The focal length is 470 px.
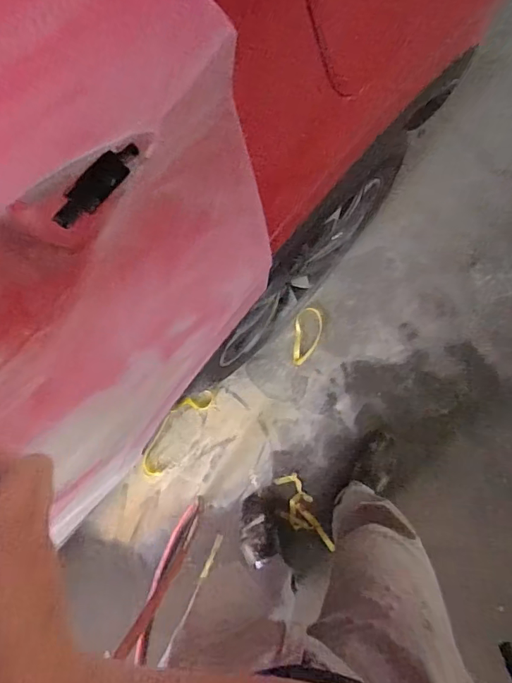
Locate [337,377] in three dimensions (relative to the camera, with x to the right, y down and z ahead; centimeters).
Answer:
(22.6, 9.9, 131.9)

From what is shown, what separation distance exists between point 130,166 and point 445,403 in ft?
3.98

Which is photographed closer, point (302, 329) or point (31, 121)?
point (31, 121)

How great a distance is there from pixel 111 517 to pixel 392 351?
2.953ft

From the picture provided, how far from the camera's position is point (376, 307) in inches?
51.90

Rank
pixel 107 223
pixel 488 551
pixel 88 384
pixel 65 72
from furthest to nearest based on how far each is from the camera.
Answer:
pixel 488 551, pixel 88 384, pixel 107 223, pixel 65 72

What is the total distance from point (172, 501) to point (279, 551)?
31.4 cm

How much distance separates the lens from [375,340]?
132.0 cm

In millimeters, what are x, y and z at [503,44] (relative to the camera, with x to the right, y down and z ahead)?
(581, -697, 1116)

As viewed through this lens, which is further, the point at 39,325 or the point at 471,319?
the point at 471,319

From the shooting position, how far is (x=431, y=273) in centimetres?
129.5

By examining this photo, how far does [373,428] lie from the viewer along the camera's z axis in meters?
1.30

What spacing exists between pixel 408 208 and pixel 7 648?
4.111 ft

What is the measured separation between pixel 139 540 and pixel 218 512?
236mm

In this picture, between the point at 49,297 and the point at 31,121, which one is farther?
the point at 49,297

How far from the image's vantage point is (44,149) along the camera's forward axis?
0.24 meters

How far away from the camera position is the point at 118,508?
4.302 feet

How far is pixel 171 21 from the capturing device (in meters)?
0.24

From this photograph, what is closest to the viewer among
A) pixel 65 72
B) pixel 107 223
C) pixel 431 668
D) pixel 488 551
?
pixel 65 72

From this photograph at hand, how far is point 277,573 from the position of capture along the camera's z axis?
1.18 metres

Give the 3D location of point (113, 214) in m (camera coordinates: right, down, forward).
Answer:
(-0.088, -0.078, 0.292)

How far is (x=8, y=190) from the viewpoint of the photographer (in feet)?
0.77

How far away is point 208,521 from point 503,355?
904 millimetres
